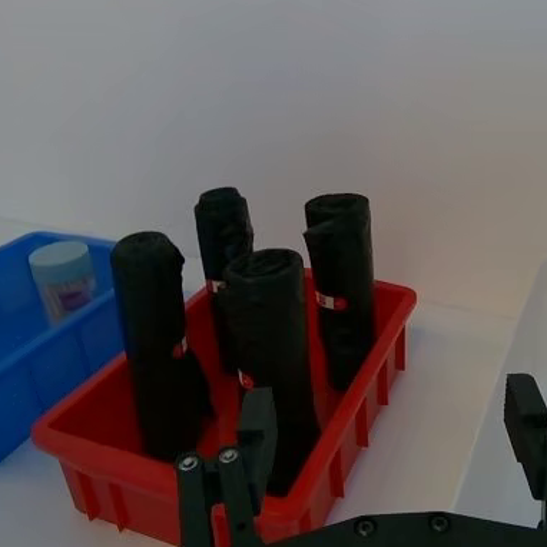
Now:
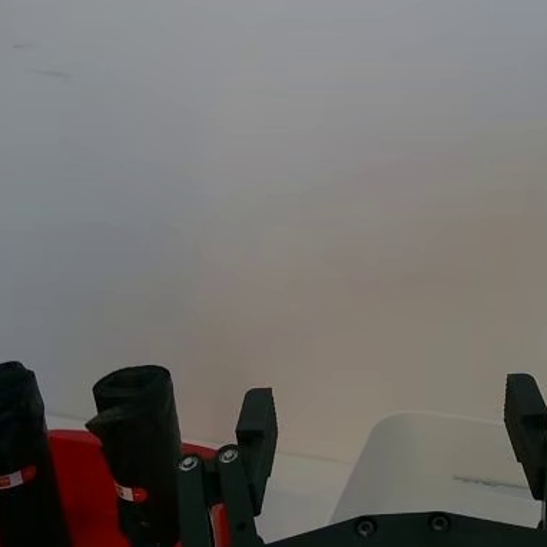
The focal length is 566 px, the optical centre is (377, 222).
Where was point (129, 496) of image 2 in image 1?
[331, 304]
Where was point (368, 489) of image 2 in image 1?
[538, 317]
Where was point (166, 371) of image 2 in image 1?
[365, 198]
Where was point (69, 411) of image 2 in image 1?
hidden
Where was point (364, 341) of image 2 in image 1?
[524, 198]
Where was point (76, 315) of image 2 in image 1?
[251, 171]
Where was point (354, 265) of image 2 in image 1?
[522, 122]
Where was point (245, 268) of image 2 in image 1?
[414, 126]
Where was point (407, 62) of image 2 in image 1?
out of view
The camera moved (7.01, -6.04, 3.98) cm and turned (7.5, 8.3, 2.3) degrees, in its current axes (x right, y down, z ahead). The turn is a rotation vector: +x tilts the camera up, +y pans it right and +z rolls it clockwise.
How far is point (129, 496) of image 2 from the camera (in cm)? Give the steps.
Match in image 1: (331, 304)
Lens distortion: small
Corrected for the turn = (331, 304) rotated by (-7.5, -8.3, -2.3) degrees = (249, 388)
Parallax in x = 249 - 129 = 120 px
Pixels from centre = 249 - 377 = -128 px
Depth = (focal length * move right - pixels from centre * move ahead) / parallax = (566 * 7.01 - (-128) * 3.98) / 120 = (3967.66 - (-509.44)) / 120 = 4477.1 / 120 = 37.3 cm
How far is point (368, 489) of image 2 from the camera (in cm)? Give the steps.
Match in image 1: (538, 317)
Lens distortion: small
Corrected for the turn = (538, 317) rotated by (-7.5, -8.3, -2.3) degrees = (461, 386)
Parallax in y = 386 - 489 = -103 px
Pixels from centre = 386 - 222 = 164 px
Depth = (focal length * move down - pixels from centre * move ahead) / parallax = (566 * (-6.04) - 164 * 3.98) / (-103) = (-3418.64 - 652.72) / (-103) = -4071.36 / (-103) = 39.5 cm
